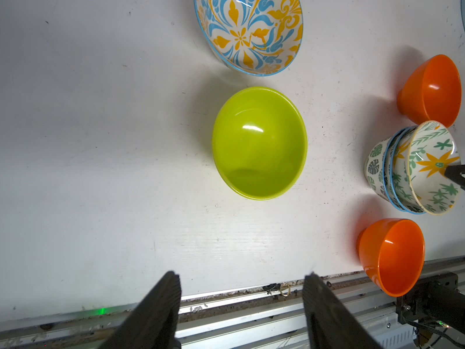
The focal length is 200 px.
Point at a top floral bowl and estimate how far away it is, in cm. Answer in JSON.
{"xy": [253, 30], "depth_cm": 25.1}
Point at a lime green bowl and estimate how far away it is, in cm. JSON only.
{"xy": [259, 135], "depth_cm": 25.0}
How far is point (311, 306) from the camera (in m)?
0.09
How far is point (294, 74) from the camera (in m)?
0.28
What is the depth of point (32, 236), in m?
0.19
